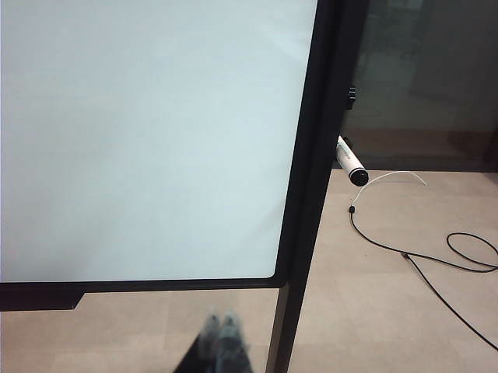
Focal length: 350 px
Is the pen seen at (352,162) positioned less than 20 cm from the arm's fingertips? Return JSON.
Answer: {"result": false}
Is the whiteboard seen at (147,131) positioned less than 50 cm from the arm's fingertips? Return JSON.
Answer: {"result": true}
